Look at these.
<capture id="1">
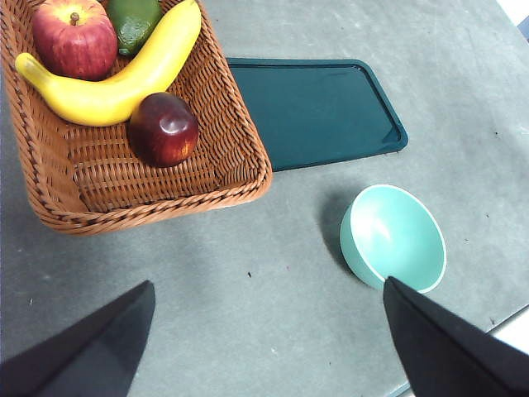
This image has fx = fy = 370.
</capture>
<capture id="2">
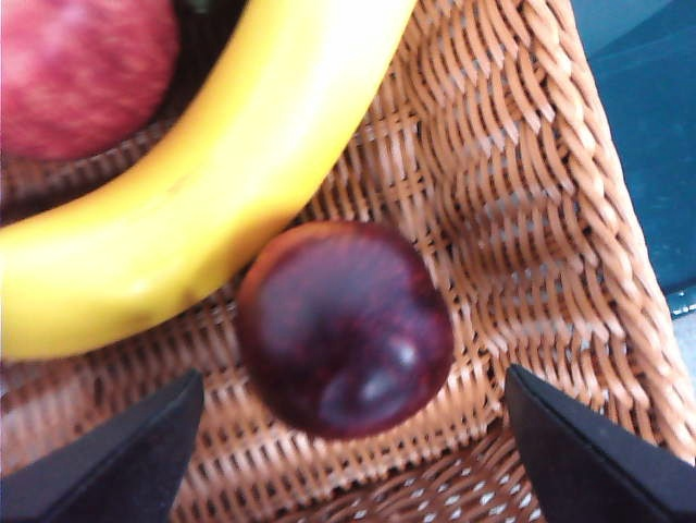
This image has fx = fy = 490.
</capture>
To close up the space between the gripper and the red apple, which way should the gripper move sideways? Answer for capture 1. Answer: left
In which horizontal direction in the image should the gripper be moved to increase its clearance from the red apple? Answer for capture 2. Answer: right
